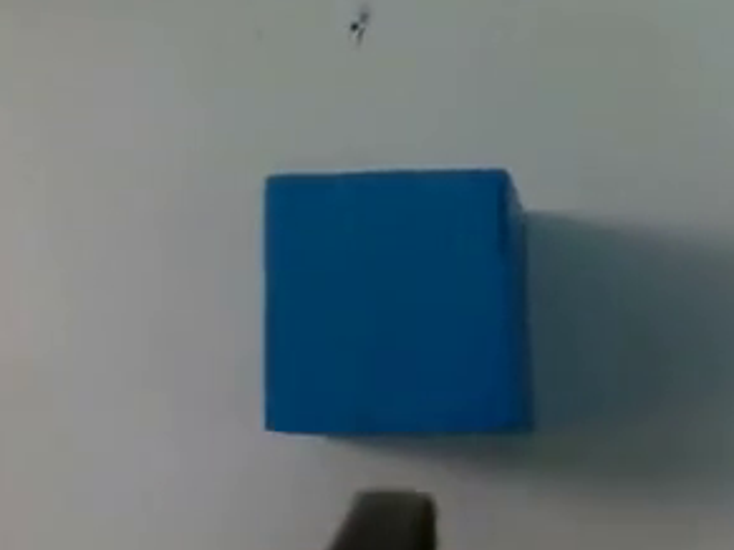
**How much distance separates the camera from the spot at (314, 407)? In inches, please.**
Around 11.8 in

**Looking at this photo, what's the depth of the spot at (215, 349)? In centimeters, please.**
Around 35.5 cm

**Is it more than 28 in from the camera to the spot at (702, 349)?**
No

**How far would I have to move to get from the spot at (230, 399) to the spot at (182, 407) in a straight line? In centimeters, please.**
Around 1.1 cm

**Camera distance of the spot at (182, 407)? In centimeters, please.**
Around 35.4 cm

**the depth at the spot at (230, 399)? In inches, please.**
Around 13.9 in

